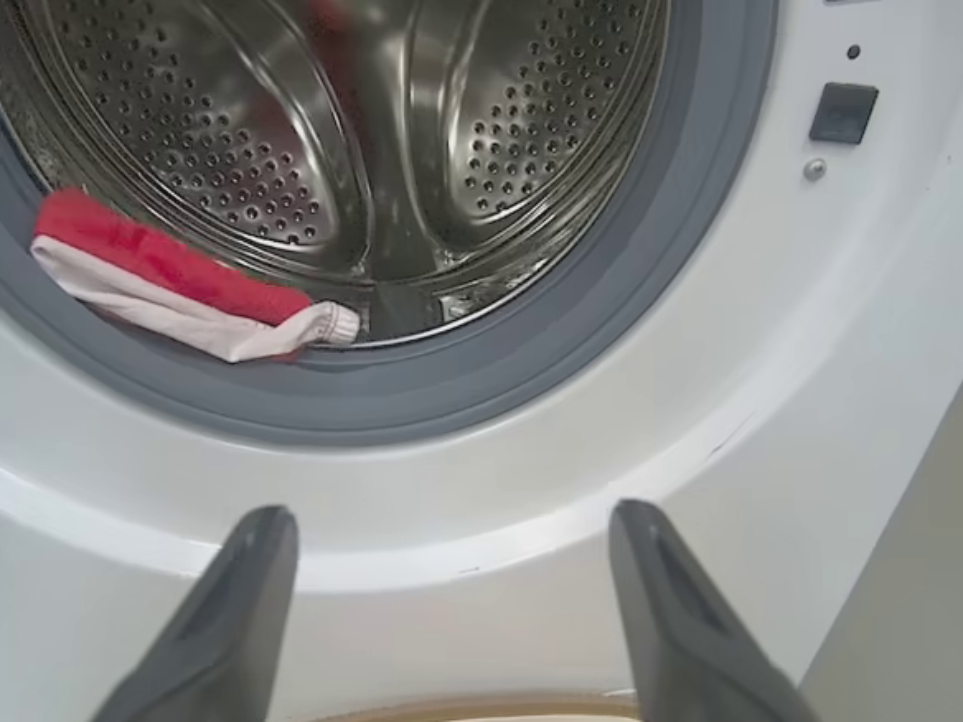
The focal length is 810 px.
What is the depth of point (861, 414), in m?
0.382
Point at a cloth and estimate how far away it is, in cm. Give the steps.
Position in the image: (116, 261)
Edge pixels: (35, 227), (304, 345)
Span in the image = √((304 − 35)² + (345 − 227)²) = 294 px
True span ≈ 13.6 cm
Depth = focal length × true span / span in the image = 810 × 13.6 / 294 = 37.5 cm
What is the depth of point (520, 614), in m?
0.443
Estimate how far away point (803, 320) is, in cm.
36.3
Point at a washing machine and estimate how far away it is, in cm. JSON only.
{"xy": [380, 63], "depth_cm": 57.5}
